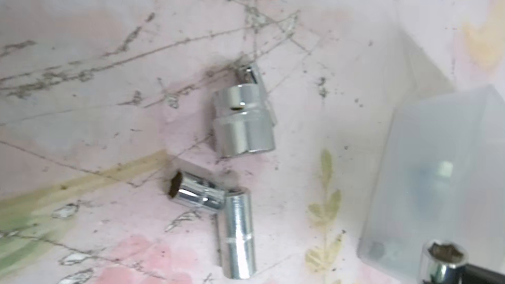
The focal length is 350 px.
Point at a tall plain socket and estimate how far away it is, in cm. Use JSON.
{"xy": [234, 220], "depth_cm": 19.0}
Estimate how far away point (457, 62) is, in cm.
35.6
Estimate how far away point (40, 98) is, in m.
0.143
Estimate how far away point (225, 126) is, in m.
0.176
